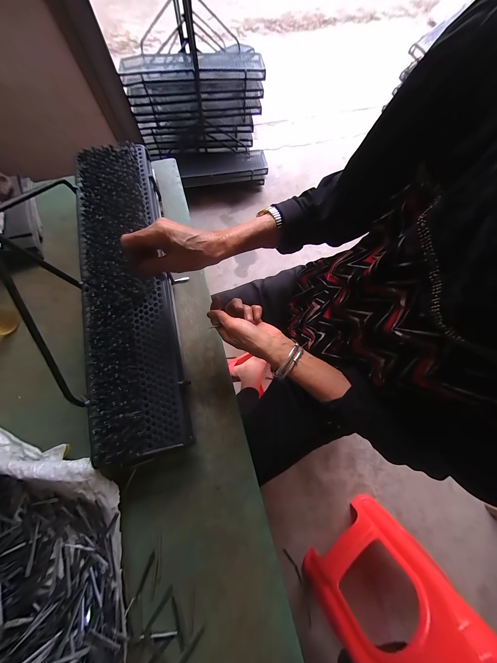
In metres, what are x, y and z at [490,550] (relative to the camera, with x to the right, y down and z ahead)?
(0.990, 0.897, 0.871)

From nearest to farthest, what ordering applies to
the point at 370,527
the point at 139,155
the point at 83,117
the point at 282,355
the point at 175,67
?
the point at 282,355 < the point at 139,155 < the point at 370,527 < the point at 175,67 < the point at 83,117

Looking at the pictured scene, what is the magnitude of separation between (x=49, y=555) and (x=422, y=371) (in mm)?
602

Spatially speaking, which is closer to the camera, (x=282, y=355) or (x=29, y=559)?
(x=282, y=355)

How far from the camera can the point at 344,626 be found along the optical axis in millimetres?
602

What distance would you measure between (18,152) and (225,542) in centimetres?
178.1

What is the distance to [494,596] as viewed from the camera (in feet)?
2.808

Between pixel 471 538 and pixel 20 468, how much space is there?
4.979 ft

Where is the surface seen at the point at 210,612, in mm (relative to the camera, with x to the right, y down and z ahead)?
(-60, 447, 338)

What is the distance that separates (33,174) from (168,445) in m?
1.671

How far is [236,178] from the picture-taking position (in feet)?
3.836

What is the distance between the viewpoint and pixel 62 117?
105.2 centimetres

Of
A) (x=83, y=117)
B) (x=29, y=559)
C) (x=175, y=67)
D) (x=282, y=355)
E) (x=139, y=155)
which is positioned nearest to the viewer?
(x=282, y=355)

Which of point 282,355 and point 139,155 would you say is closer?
point 282,355

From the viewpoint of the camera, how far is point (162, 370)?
13.83 inches

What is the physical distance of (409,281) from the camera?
0.662 ft

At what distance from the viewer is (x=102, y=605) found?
312 millimetres

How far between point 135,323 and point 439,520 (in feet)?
4.602

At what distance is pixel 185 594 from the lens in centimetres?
34.1

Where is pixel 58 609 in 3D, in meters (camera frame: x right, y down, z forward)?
(-0.282, 0.412, 0.315)

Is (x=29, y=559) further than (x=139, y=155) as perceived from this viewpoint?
No

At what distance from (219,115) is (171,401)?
1.378 metres

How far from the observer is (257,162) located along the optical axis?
1.151 metres
